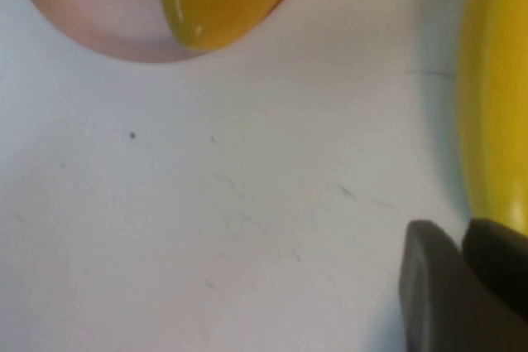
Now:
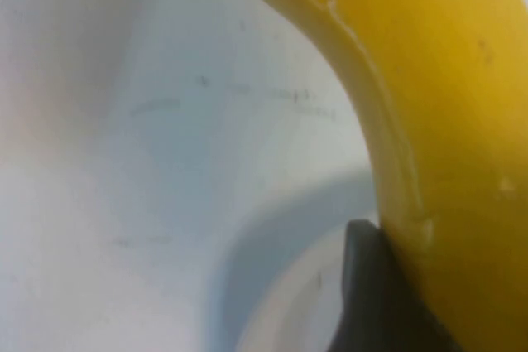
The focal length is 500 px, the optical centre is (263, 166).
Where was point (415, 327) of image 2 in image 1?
on the gripper
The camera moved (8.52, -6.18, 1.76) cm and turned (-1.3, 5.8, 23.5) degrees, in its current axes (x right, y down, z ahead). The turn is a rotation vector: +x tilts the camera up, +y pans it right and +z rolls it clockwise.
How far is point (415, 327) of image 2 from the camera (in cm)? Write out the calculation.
In image 1: it moves with the camera, so can't triangulate
Depth by eye ~ 7.2 cm
